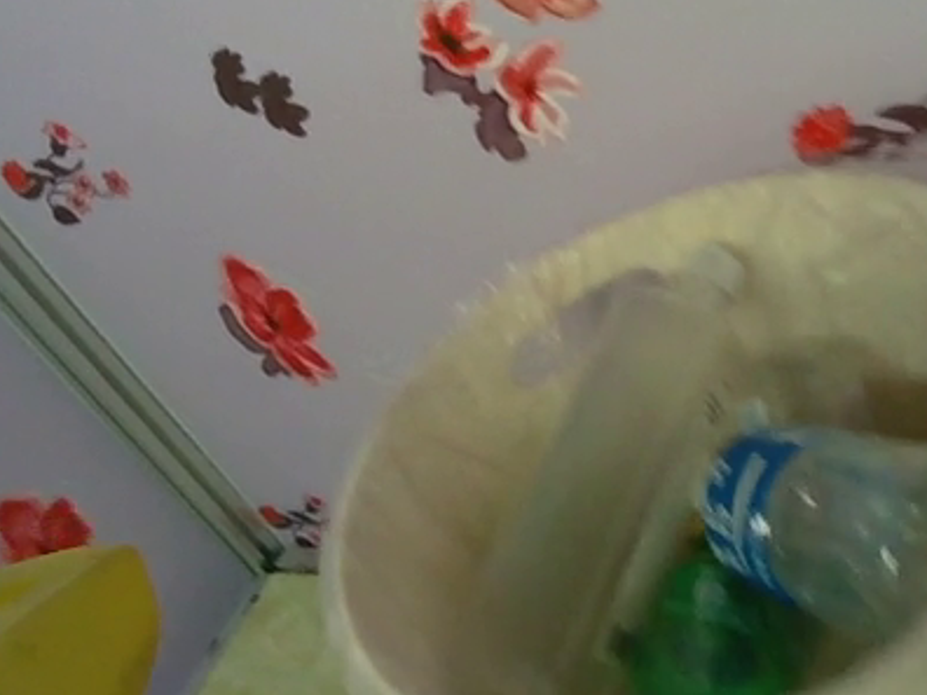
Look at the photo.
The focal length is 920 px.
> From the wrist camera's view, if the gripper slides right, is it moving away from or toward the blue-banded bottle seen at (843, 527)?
toward
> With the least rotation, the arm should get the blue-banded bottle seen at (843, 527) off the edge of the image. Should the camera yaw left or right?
left
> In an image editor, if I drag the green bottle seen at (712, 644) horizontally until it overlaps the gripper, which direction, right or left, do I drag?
left
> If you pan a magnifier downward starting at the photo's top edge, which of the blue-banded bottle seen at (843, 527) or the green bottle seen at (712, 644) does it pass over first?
the blue-banded bottle
